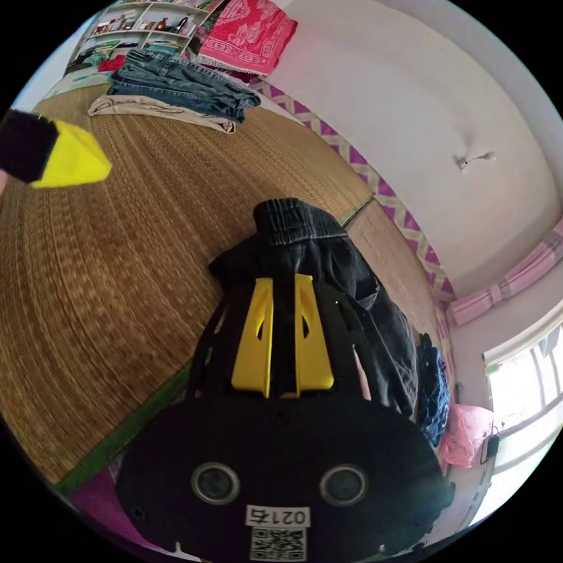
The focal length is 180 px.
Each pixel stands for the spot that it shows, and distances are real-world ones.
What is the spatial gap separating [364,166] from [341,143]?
403 millimetres

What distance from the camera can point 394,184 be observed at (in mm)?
1686

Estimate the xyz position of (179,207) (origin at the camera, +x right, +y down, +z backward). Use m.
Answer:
(-0.167, -0.120, -0.252)

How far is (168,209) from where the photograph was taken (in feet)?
0.784

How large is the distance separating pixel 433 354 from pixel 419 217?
188.4cm

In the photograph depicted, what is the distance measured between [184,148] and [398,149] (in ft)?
7.521

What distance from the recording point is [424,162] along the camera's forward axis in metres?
1.384

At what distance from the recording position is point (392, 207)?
5.909ft

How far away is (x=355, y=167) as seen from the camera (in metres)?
1.801

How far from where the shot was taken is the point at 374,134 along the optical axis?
4.964 feet

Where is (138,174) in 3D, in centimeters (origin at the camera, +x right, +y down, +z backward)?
(-25.2, -18.4, -22.2)

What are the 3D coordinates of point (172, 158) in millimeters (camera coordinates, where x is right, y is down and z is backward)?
(-227, -251, -281)

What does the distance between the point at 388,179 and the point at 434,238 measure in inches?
35.87

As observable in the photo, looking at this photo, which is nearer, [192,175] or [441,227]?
[192,175]

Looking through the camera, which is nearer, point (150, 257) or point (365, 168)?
point (150, 257)

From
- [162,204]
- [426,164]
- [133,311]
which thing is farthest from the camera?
[426,164]

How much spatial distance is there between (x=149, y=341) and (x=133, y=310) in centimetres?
4.0

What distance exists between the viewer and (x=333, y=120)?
64.65 inches

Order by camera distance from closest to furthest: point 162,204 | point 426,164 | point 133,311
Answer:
1. point 133,311
2. point 162,204
3. point 426,164

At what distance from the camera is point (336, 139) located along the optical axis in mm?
1740

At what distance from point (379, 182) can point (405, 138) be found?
0.660m

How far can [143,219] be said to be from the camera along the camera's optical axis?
0.208 metres
